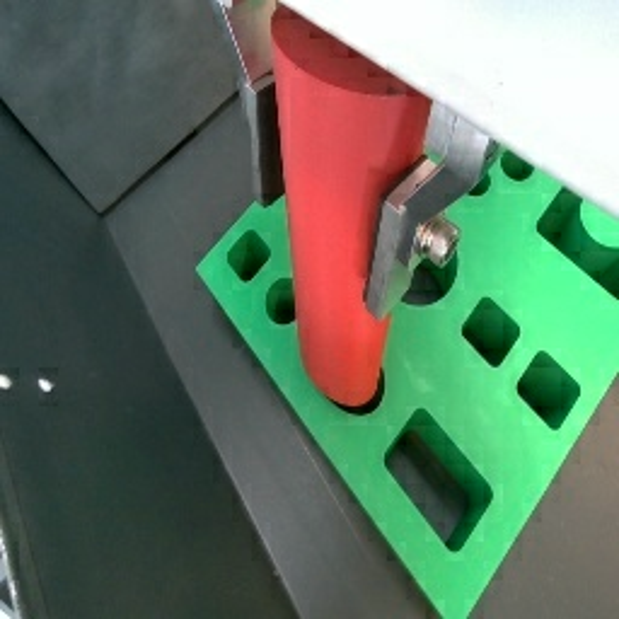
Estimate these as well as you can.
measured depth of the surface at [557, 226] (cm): 27.5
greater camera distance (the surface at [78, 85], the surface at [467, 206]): surface at [78, 85]
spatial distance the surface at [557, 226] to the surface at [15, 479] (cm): 34.2
